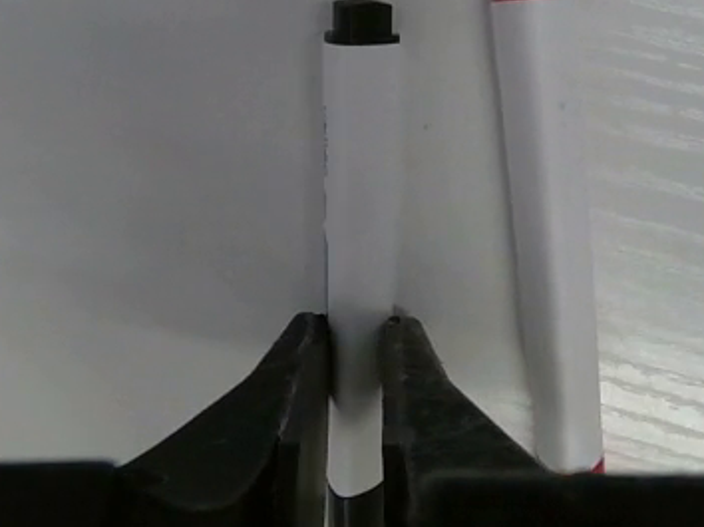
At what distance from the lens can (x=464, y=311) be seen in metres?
0.148

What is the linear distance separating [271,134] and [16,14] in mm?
52

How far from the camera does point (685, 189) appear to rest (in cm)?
13.3

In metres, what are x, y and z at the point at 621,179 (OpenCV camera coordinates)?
(0.048, -0.015, 0.135)

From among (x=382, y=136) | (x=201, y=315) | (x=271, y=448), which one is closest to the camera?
(x=271, y=448)

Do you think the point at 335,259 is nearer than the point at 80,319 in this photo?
Yes

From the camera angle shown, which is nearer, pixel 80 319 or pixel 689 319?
pixel 689 319

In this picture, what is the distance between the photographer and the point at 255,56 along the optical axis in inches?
5.50

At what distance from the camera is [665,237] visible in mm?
137

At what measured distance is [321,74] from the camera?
13.9cm

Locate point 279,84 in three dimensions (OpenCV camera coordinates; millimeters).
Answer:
(-13, -32, 141)

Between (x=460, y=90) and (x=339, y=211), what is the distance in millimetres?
30

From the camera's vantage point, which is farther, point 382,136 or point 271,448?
point 382,136

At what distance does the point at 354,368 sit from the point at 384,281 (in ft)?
0.061

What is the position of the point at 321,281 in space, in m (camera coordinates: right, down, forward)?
(-0.006, 0.003, 0.152)

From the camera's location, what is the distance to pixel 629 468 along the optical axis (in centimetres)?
15.3

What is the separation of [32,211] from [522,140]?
0.319 feet

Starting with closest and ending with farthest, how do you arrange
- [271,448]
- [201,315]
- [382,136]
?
[271,448], [382,136], [201,315]

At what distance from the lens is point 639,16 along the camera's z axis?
0.126m

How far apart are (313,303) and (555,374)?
1.90 inches

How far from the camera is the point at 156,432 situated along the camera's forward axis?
0.171m

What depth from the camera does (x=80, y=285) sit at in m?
0.162

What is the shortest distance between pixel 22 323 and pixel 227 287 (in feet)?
0.155
